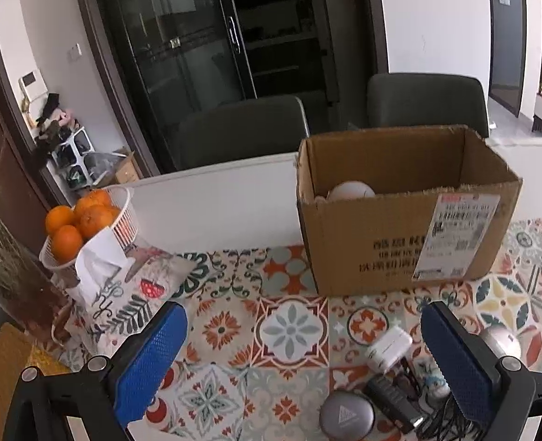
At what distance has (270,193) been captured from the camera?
55.6cm

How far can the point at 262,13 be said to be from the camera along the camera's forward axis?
261.4cm

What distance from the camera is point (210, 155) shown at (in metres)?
0.754

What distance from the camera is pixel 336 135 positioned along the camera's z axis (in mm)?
351

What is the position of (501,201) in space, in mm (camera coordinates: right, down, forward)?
(223, -20, 211)

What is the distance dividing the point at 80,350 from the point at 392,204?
0.508 metres

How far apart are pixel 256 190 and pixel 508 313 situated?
1.617 feet

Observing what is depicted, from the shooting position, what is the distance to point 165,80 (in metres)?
1.470

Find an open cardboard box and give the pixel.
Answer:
(404,210)

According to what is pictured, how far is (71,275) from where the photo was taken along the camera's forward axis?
445mm

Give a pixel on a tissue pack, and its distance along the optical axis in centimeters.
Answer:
[111, 282], 36.2 centimeters

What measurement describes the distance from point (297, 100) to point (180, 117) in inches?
48.11

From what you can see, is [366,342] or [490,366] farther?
[366,342]

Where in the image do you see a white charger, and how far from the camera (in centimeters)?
(389,346), 23.8 centimeters

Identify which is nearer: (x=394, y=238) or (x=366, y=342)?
(x=394, y=238)

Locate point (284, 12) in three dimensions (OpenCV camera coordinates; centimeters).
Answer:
(7.8, -232.8, 258.9)

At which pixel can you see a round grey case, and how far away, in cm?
(347, 414), 21.4 cm

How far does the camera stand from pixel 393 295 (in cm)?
32.4

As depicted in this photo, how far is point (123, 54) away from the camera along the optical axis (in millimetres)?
1335

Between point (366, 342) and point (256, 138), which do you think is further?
point (256, 138)

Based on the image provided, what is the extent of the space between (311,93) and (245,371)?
3.188m
